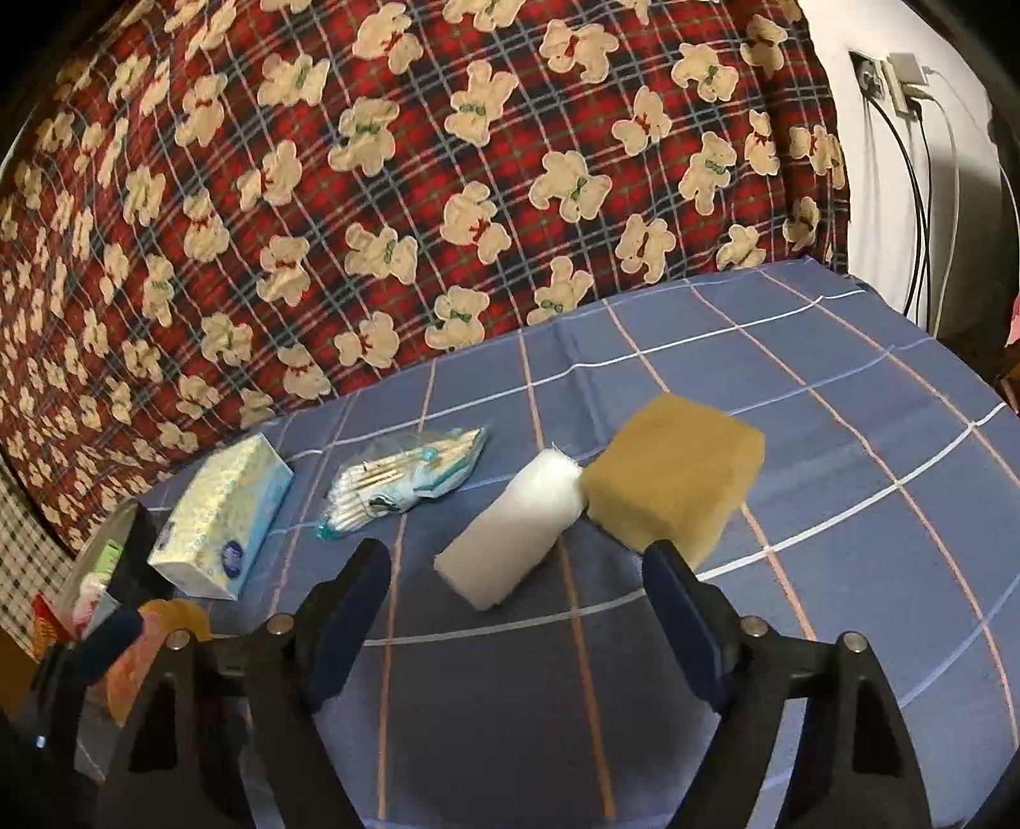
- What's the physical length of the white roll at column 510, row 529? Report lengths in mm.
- 78 millimetres.
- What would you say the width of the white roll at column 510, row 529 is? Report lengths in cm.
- 3.3 centimetres.
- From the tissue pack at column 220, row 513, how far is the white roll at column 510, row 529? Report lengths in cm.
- 21.4 centimetres.
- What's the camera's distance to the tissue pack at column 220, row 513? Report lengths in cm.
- 21.6 centimetres.
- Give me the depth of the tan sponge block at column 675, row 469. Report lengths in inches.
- 5.6 inches.
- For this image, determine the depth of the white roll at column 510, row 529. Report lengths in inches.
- 6.4 inches.
